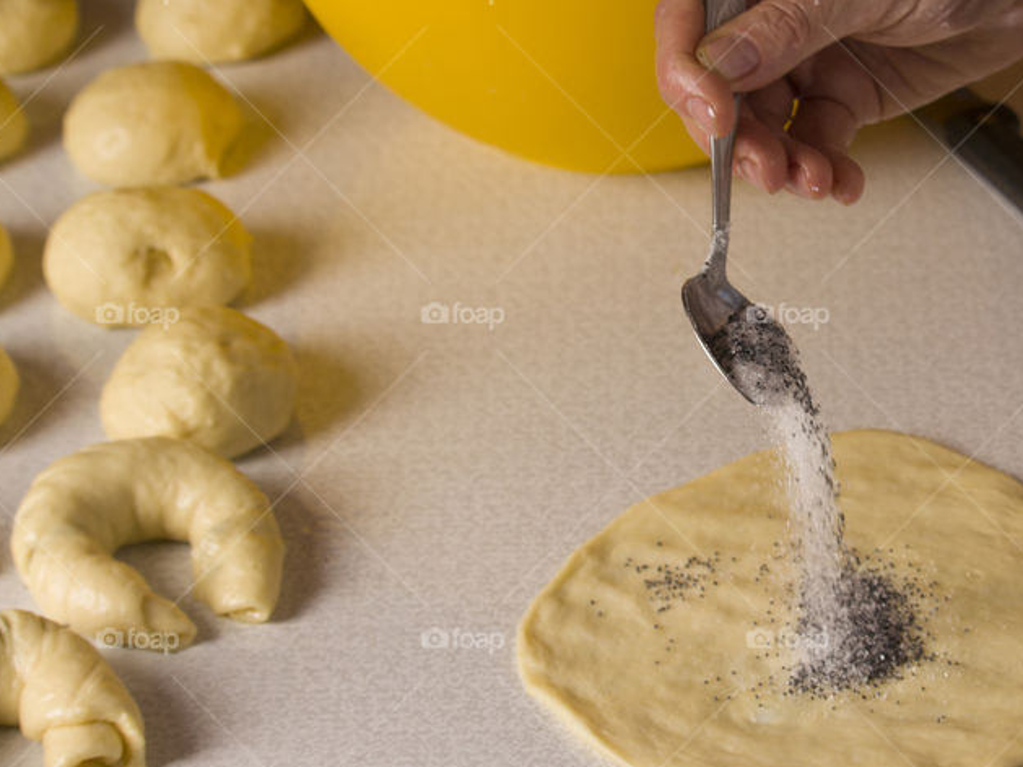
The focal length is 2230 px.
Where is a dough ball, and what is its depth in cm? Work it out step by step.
Pixel: (145, 255)
Endpoints: (41, 264), (251, 247)
Span in pixels = √((251 - 41)² + (264 - 247)²) = 211 px
Actual span ≈ 7.3 cm
Depth = focal length · actual span / span in pixels = 2230 · 7.3 / 211 = 77.2 cm
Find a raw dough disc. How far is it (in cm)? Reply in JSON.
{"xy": [840, 751], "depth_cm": 63.8}
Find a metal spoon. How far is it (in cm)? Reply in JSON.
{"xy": [713, 280], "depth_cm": 68.0}
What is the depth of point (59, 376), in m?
0.764
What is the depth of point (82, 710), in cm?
62.9
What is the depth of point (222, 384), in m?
0.717
